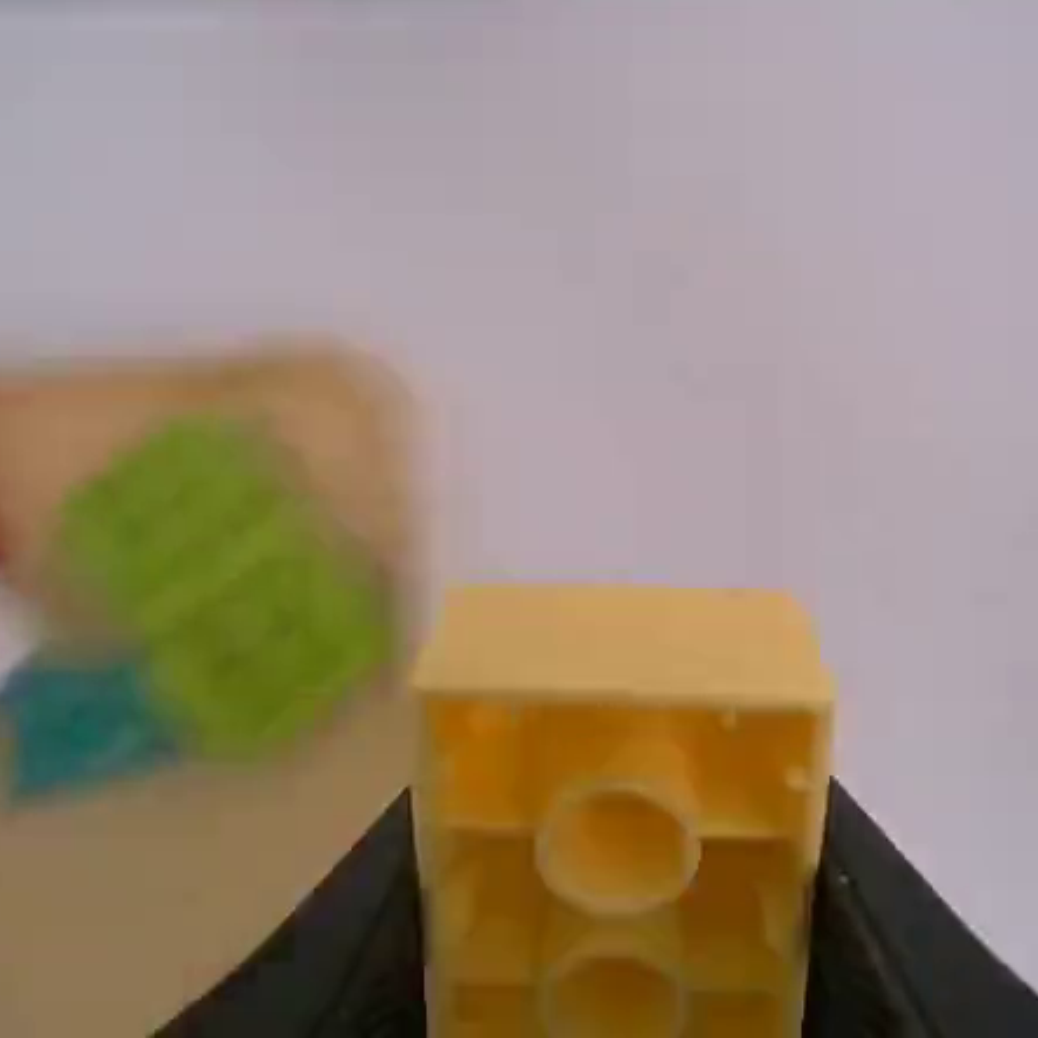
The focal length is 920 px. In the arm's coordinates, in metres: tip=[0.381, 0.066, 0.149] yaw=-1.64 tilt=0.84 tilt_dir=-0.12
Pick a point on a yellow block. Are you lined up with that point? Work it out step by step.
Yellow block: at (624, 647)
Where the gripper would land if lowered vertically: (619, 816)
Offset right in the picture ≈ -0.001 m
Offset up in the picture ≈ 0.014 m
Picture right, in the arm's axes = (cos(yaw), sin(yaw)) = (cos(-1.64), sin(-1.64)) = (-0.069, -0.998)
Picture up, in the arm's axes = (-sin(yaw), cos(yaw)) = (0.998, -0.069)
Move = offset right × picture right + offset up × picture up = -0.001 × (-0.069, -0.998) + 0.014 × (0.998, -0.069) = (0.014, 0.000) m
Target = tip + move = (0.381, 0.066) + (0.014, 0.000) = (0.395, 0.066) m
Length of the move = √(0.014² + 0.000²) = 0.014 m
Lined up (within 0.02 m)? 0.014 < 0.02, so yes
